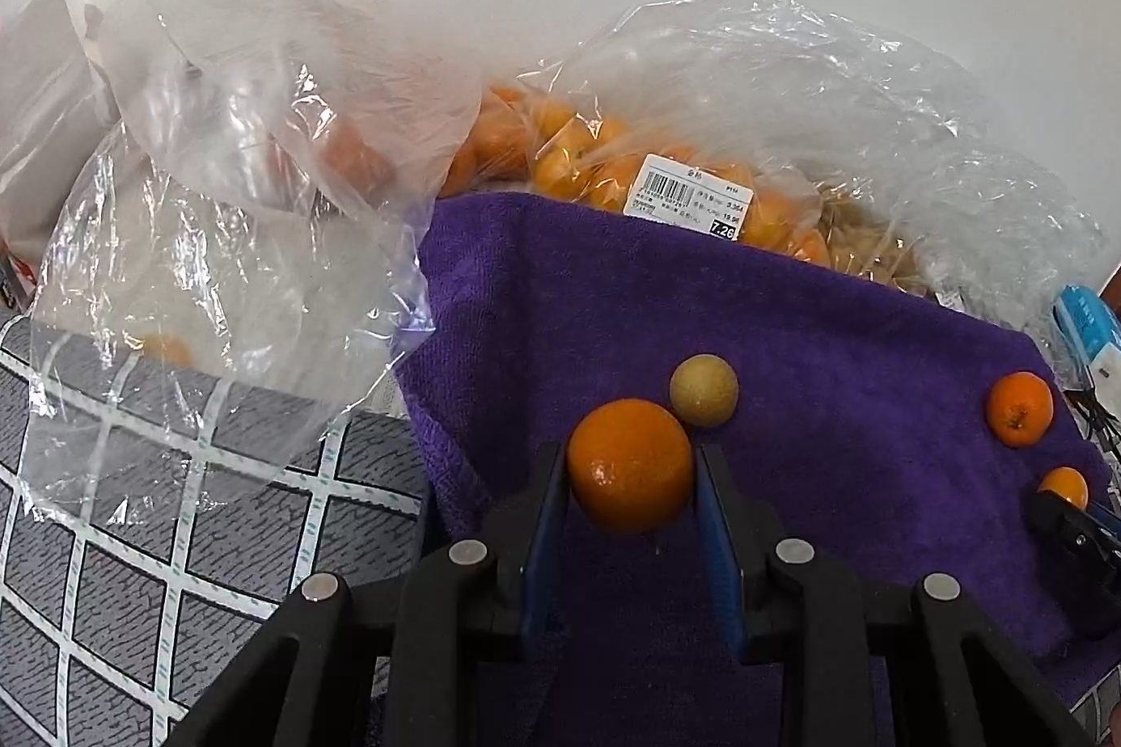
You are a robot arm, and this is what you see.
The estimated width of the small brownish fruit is 24 mm.
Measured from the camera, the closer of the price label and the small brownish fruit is the small brownish fruit.
